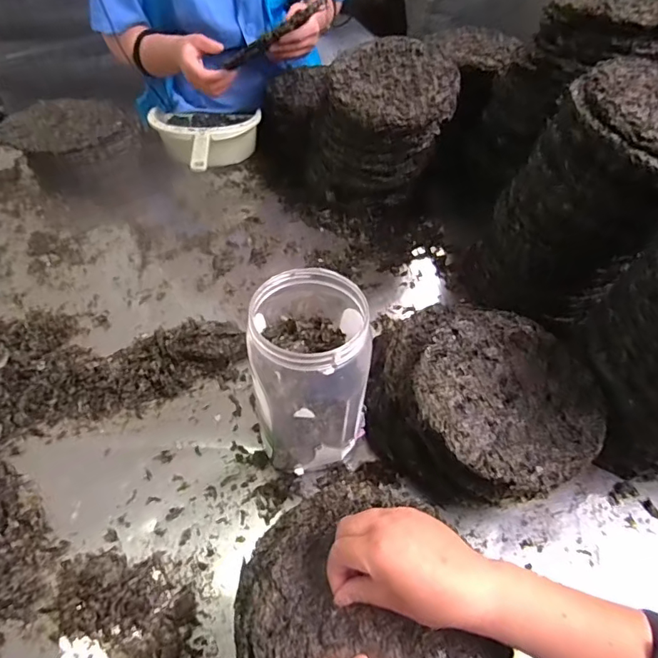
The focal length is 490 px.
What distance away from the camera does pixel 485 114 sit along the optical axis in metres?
0.794

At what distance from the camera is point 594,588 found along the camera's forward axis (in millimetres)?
504

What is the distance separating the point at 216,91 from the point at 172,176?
0.171 meters

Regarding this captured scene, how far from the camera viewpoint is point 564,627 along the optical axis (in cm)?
32.8

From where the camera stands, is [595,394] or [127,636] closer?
[127,636]

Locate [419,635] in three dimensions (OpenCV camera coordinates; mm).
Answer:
(68, 232, 373)

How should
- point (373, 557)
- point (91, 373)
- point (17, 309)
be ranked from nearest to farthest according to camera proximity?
1. point (373, 557)
2. point (91, 373)
3. point (17, 309)

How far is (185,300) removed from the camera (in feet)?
2.410

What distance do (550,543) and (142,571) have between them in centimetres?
42.7

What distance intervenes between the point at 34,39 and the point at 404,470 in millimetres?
2117

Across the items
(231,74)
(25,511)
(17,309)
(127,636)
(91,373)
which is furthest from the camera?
(231,74)

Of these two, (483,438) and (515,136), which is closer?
(483,438)

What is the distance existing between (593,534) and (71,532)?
1.833 ft

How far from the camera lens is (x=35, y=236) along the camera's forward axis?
0.808 meters

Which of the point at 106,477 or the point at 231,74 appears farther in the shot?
the point at 231,74

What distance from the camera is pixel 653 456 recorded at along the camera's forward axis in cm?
53.6

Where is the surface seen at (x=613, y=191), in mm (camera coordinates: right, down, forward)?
(309, -150, 534)

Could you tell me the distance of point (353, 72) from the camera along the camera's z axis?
0.753 metres

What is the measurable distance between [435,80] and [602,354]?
0.469 m

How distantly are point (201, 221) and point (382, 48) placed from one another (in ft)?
1.332

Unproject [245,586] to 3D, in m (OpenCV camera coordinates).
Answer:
(-0.069, 0.213, 0.407)

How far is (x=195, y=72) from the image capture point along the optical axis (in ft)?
2.817

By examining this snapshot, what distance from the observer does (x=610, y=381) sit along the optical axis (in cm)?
52.7
